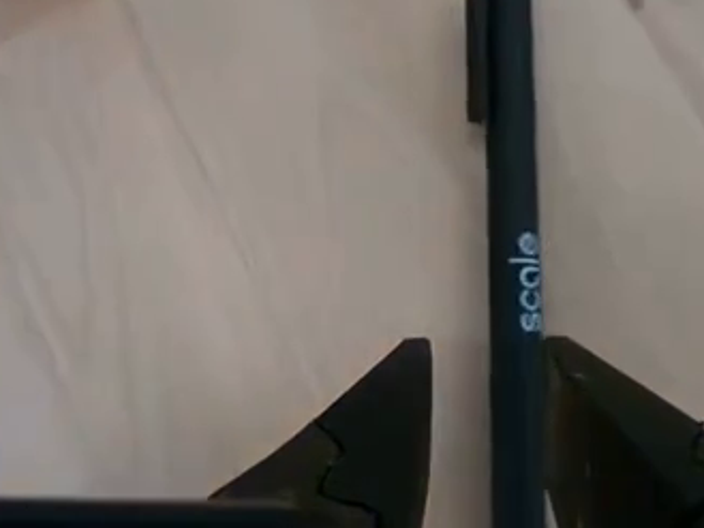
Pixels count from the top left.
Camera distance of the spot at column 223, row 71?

14.7 cm.

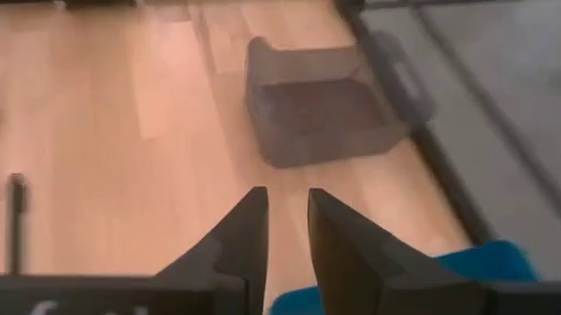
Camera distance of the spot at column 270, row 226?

38.5 cm.

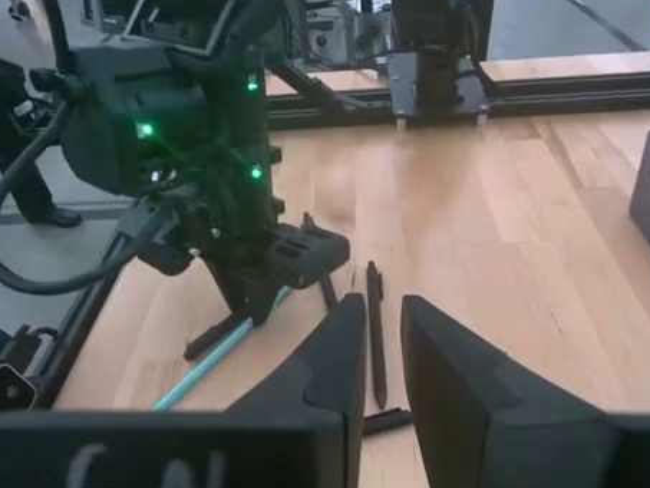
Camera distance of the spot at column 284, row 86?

72.1 cm.

